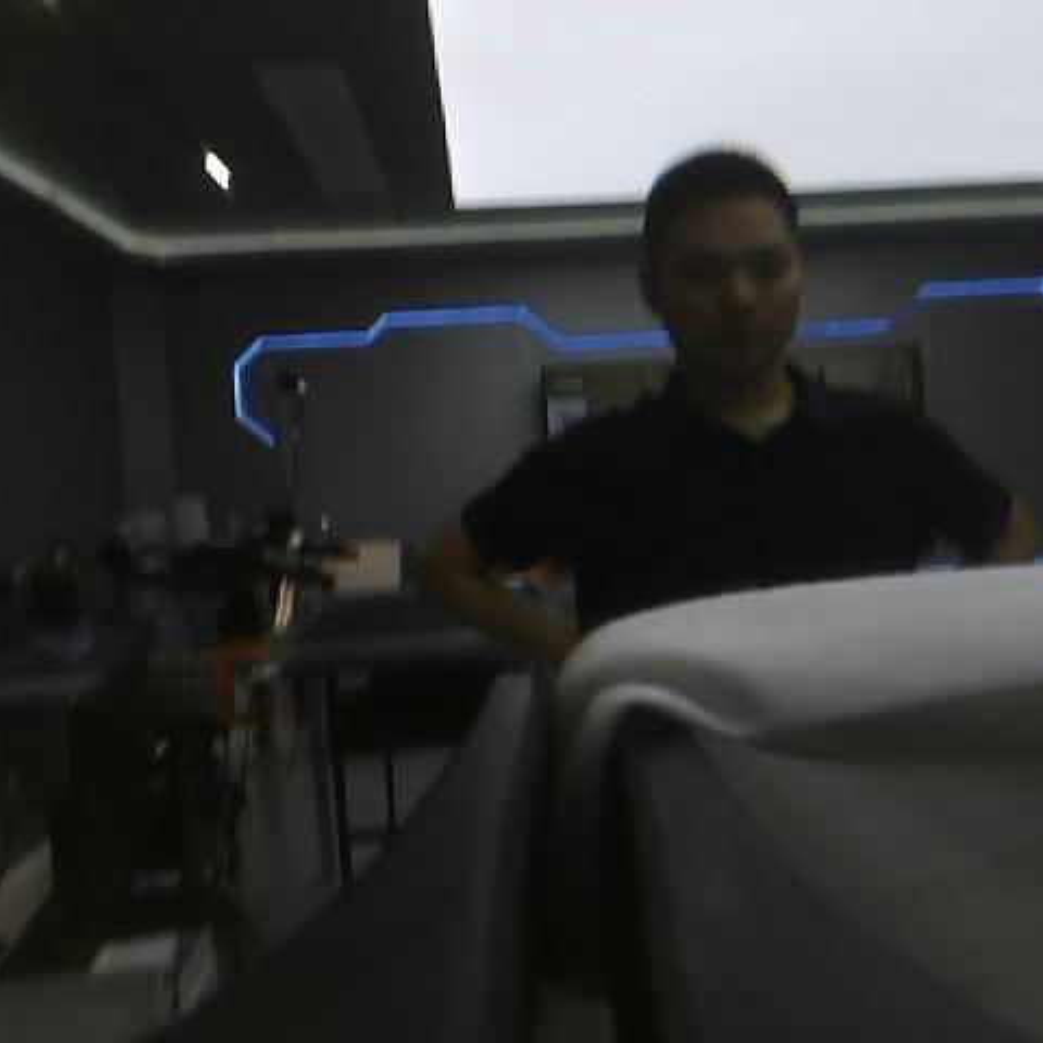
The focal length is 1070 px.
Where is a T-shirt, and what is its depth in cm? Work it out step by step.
Location: (657, 500)
Opposite edges: (468, 532), (953, 442)
Size in the image = sqrt((953 - 468)^2 + (532 - 442)^2) = 493 px
True size ≈ 43.4 cm
Depth = focal length * true size / size in the image = 1070 * 43.4 / 493 = 94.2 cm
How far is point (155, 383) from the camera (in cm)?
482.4
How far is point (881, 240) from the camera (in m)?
5.142
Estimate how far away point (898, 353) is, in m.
5.123
